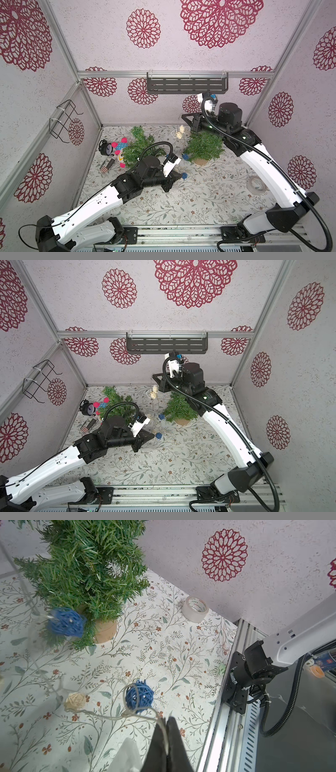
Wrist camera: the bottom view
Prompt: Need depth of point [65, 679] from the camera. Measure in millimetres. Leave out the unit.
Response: 324

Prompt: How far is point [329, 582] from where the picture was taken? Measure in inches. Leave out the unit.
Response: 17.7

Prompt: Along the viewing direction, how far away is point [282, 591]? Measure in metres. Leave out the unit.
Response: 0.524

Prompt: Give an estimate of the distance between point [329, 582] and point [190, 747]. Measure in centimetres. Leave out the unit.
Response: 63.9

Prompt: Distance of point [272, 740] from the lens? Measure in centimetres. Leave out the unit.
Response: 38.2

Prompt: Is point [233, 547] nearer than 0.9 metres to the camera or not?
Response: yep

